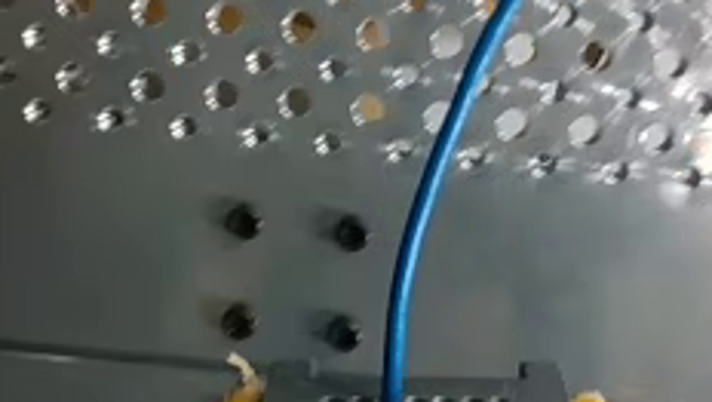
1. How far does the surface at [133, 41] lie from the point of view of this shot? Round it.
It's about 0.26 metres away.
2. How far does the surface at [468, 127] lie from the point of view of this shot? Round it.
It's about 0.25 metres away.
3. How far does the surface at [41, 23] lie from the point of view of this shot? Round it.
It's about 0.26 metres away.
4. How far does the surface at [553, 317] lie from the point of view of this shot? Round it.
It's about 0.26 metres away.
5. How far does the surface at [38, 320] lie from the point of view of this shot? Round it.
It's about 0.27 metres away.
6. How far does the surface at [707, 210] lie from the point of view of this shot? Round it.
It's about 0.25 metres away.
